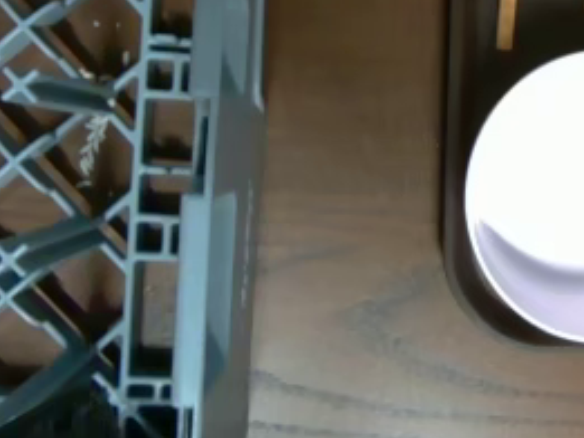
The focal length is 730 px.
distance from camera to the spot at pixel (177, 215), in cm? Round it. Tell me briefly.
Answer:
Seen from the camera, the spot at pixel (177, 215) lies at a depth of 32cm.
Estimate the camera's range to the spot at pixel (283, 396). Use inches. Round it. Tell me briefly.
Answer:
The depth of the spot at pixel (283, 396) is 13in.
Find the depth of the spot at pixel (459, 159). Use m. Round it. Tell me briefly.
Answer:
The distance between the lens and the spot at pixel (459, 159) is 0.32m.
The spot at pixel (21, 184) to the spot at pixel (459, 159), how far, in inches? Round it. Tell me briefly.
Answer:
Straight-line distance, the spot at pixel (21, 184) to the spot at pixel (459, 159): 7in.
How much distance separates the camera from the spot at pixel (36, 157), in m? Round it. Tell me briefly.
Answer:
In camera coordinates, the spot at pixel (36, 157) has a depth of 0.33m.
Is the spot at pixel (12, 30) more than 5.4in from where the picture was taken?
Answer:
Yes.
